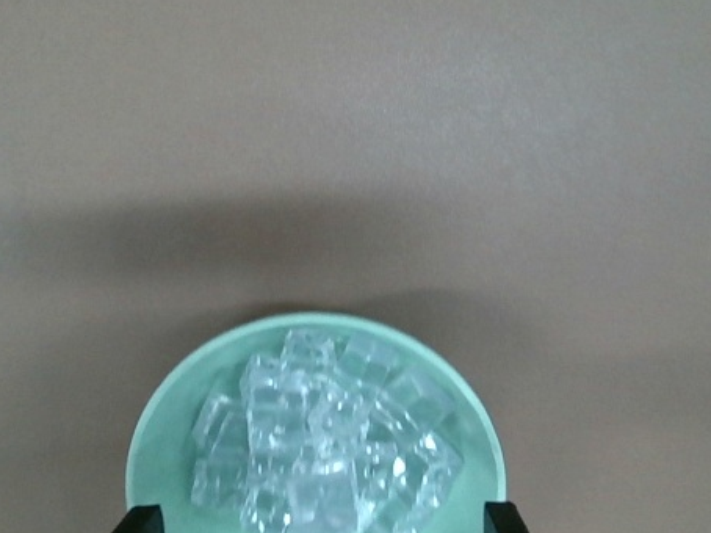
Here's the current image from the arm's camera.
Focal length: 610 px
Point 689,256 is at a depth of 249 mm.
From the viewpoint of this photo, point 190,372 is 213 mm away.
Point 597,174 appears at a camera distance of 245 mm.
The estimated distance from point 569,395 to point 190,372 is 159 mm.
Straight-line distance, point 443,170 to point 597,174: 62 mm.
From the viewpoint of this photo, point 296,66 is 240 mm away.
